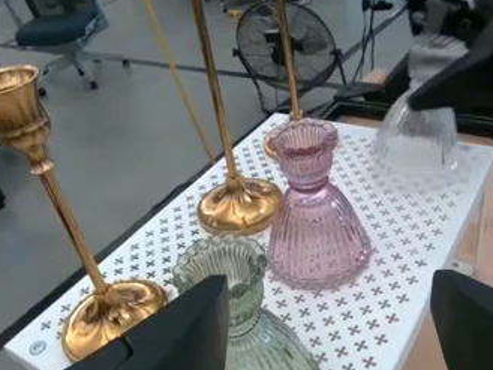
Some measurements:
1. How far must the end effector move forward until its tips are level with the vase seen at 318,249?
16.7 centimeters
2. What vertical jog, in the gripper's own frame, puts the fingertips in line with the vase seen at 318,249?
down 6.9 centimeters
